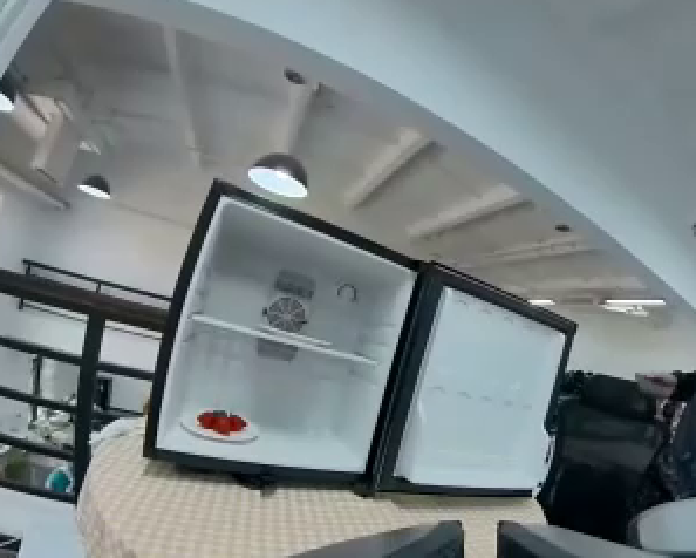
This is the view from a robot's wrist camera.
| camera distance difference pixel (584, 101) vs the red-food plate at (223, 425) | 4.5 feet |
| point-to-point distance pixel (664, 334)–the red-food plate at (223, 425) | 19.0 feet |
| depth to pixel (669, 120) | 7.1 feet |
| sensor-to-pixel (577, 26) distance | 6.5 feet |
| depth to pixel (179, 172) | 20.1 feet |
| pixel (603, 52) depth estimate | 6.7 feet |
